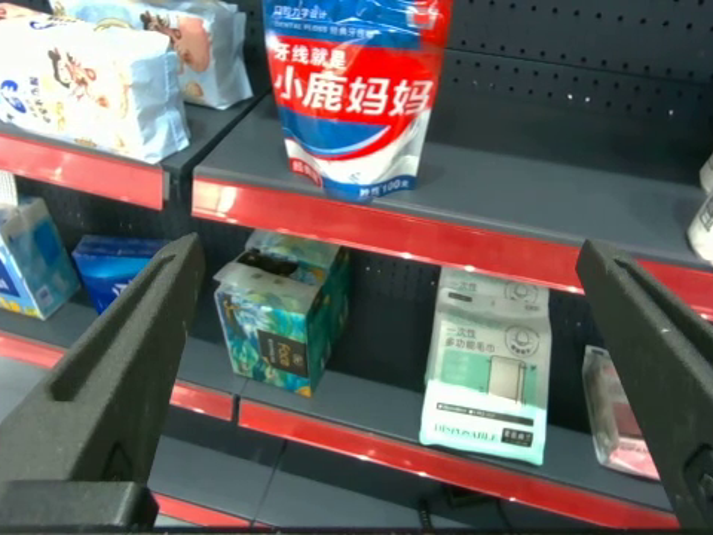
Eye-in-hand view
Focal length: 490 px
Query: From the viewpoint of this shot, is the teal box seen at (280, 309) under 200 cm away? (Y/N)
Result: Y
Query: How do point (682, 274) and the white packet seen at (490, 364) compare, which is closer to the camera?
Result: point (682, 274)
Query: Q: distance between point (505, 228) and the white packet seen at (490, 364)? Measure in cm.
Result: 32.2 cm
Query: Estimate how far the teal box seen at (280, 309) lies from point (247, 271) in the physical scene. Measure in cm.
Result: 7.3 cm
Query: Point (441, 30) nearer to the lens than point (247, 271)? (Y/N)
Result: Y
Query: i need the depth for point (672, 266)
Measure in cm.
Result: 40.6 cm
